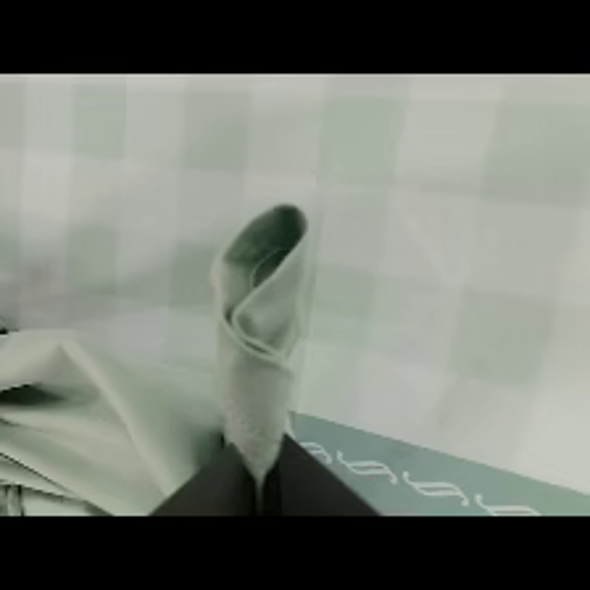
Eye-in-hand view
Guess how far the spot at <101, 256> is from the lens. Give it in mm. Leave out the unit.

357

Please tell me the depth of the spot at <172, 304> as seen from the camera. Give it in mm. Leave out the unit.

339

Estimate the distance between the camera and the spot at <564, 383>. Give it in mm. Leave out the unit.

254

what's the real distance the spot at <172, 304> to the spot at <383, 456>
Give it in mm. Leave out the unit.

140

Give me the depth of the spot at <467, 227>. Give it in mm. Leave out the unit.

264

Do you think the spot at <383, 456> or the spot at <98, 106> is closer to the camera?

spot at <383, 456>

